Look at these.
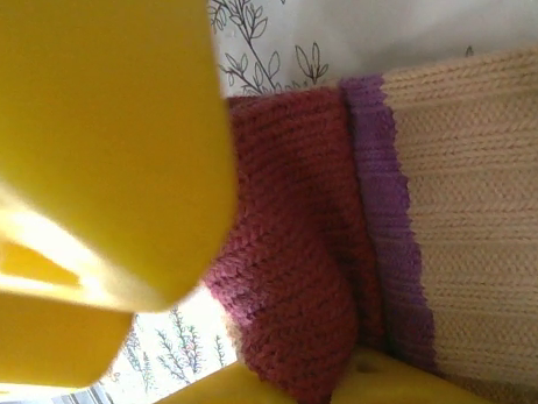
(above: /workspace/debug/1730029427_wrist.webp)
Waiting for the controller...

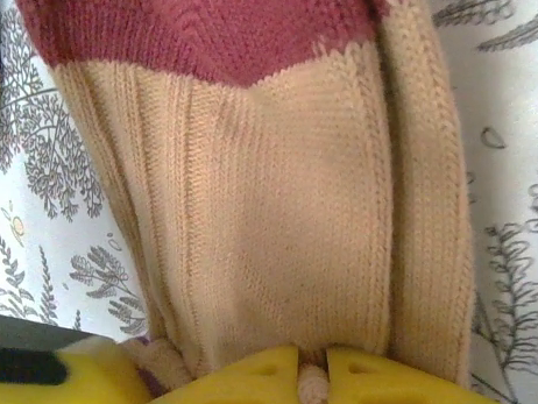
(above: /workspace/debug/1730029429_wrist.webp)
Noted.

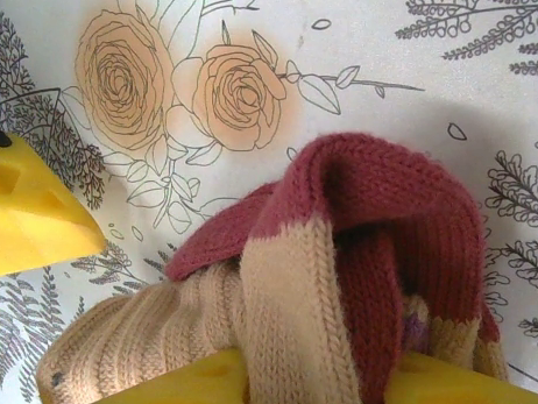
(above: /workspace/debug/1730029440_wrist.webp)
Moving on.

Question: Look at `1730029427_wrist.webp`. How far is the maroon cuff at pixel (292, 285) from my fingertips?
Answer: 3.0 cm

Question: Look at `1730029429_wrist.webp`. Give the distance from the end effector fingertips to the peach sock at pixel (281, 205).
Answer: 3.4 cm

